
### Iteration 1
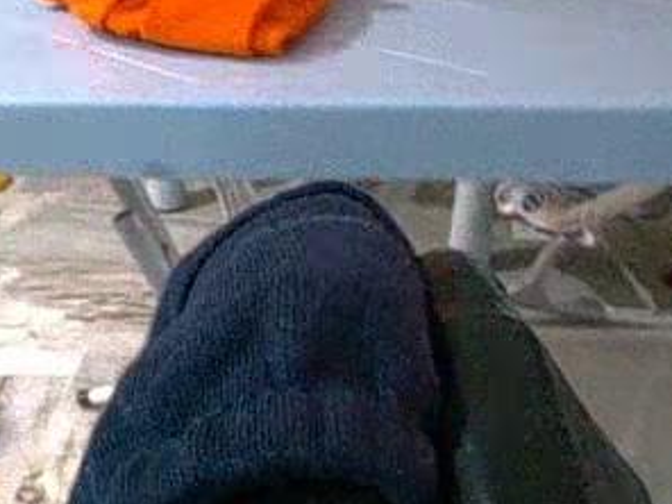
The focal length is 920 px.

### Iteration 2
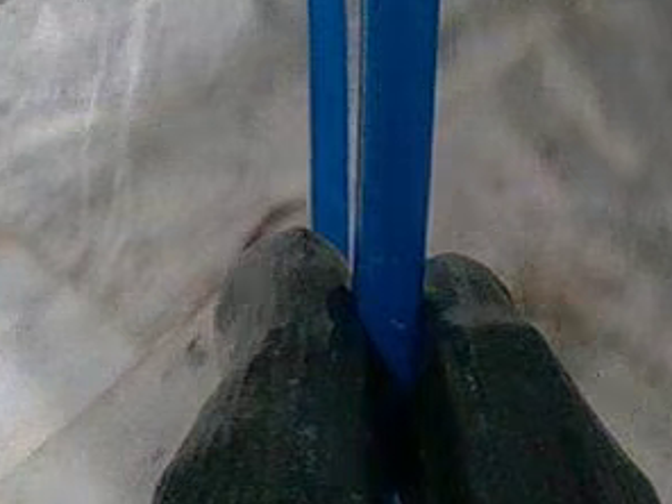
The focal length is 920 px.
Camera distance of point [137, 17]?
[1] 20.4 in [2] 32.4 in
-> [2] 32.4 in
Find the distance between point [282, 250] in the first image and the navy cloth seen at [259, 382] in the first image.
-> 0.5 in
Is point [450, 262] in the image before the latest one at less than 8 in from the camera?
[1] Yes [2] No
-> [1] Yes
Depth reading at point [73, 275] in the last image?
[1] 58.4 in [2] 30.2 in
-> [2] 30.2 in
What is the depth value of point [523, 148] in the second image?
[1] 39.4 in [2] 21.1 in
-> [1] 39.4 in
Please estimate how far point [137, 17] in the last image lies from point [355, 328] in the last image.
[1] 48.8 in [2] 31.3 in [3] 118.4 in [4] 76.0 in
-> [2] 31.3 in
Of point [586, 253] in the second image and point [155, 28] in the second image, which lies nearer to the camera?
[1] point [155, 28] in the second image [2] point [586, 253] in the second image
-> [1] point [155, 28] in the second image
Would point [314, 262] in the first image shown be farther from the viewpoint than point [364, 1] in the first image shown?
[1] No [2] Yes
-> [1] No
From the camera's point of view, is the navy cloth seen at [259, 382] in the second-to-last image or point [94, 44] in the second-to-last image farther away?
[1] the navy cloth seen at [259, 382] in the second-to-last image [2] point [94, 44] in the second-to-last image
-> [2] point [94, 44] in the second-to-last image
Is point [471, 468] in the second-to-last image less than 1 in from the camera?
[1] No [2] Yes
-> [1] No
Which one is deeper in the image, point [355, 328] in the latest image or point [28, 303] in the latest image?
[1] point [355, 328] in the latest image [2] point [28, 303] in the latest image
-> [2] point [28, 303] in the latest image
